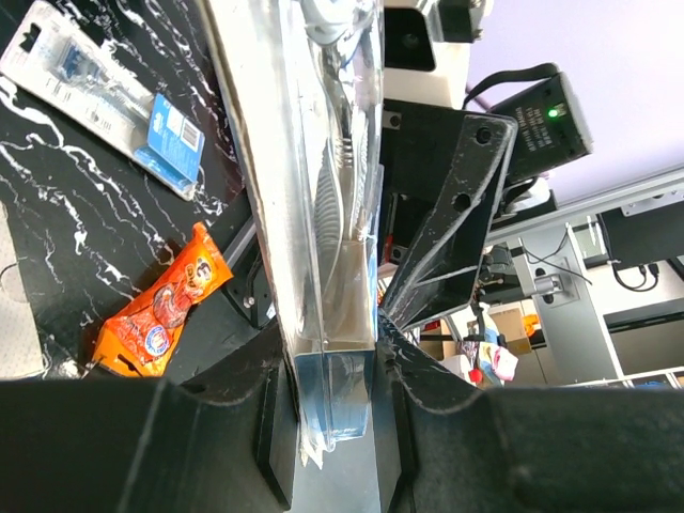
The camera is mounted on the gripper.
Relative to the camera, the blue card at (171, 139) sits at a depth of 447 millimeters.
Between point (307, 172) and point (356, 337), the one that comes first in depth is point (307, 172).
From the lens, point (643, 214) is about 863 millimeters away.
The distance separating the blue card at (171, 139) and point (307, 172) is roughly 414 millimeters.
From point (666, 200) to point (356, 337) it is 957 millimeters.
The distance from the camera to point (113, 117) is 407 millimeters.
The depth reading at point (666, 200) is 814 millimeters.
